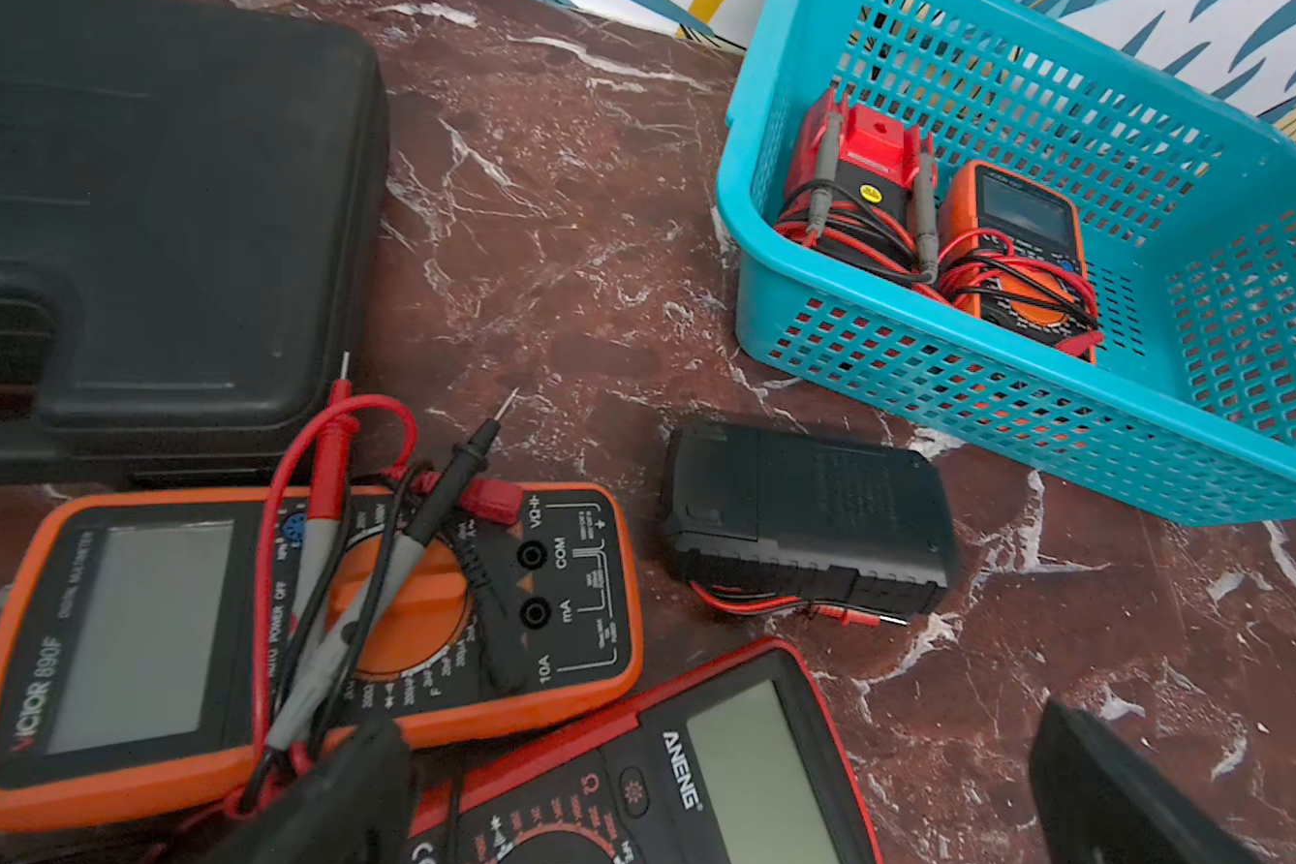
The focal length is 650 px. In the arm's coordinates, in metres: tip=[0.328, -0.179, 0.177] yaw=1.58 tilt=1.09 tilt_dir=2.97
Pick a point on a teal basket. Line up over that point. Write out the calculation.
Teal basket: pixel (1232, 438)
Spot straight below the gripper: (583, 790)
Offset right in the picture ≈ 0.225 m
Offset up in the picture ≈ 0.110 m
Picture right, in the arm's axes = (cos(yaw), sin(yaw)) = (cos(1.58), sin(1.58)) = (-0.009, 1.000)
Picture up, in the arm's axes = (-sin(yaw), cos(yaw)) = (-1.000, -0.009)
Move = offset right · picture right + offset up · picture up = 0.225 · (-0.009, 1.000) + 0.110 · (-1.000, -0.009) = (-0.112, 0.224) m
Goal = tip + move = (0.328, -0.179) + (-0.112, 0.224) = (0.216, 0.045) m
Length of the move = √((-0.112)² + 0.224²) = 0.250 m
Lined up before the move (within 0.02 m)? 0.250 ≥ 0.02, so no
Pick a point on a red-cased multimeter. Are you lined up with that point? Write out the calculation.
Red-cased multimeter: pixel (677, 825)
Spot straight below the gripper: (583, 790)
Offset right in the picture ≈ 0.030 m
Offset up in the picture ≈ -0.008 m
Picture right, in the arm's axes = (cos(yaw), sin(yaw)) = (cos(1.58), sin(1.58)) = (-0.009, 1.000)
Picture up, in the arm's axes = (-sin(yaw), cos(yaw)) = (-1.000, -0.009)
Move = offset right · picture right + offset up · picture up = 0.030 · (-0.009, 1.000) + (-0.008) · (-1.000, -0.009) = (0.008, 0.030) m
Goal = tip + move = (0.328, -0.179) + (0.008, 0.030) = (0.336, -0.149) m
Length of the move = √(0.008² + 0.030²) = 0.031 m
Lined up (within 0.02 m)? 0.031 ≥ 0.02, so no
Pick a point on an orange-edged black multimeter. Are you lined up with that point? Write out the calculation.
Orange-edged black multimeter: pixel (108, 728)
Spot straight below the gripper: (583, 790)
Offset right in the picture ≈ -0.124 m
Offset up in the picture ≈ 0.010 m
Picture right, in the arm's axes = (cos(yaw), sin(yaw)) = (cos(1.58), sin(1.58)) = (-0.009, 1.000)
Picture up, in the arm's axes = (-sin(yaw), cos(yaw)) = (-1.000, -0.009)
Move = offset right · picture right + offset up · picture up = -0.124 · (-0.009, 1.000) + 0.010 · (-1.000, -0.009) = (-0.009, -0.124) m
Goal = tip + move = (0.328, -0.179) + (-0.009, -0.124) = (0.319, -0.303) m
Length of the move = √((-0.009)² + (-0.124)²) = 0.124 m
Lined up (within 0.02 m)? 0.124 ≥ 0.02, so no
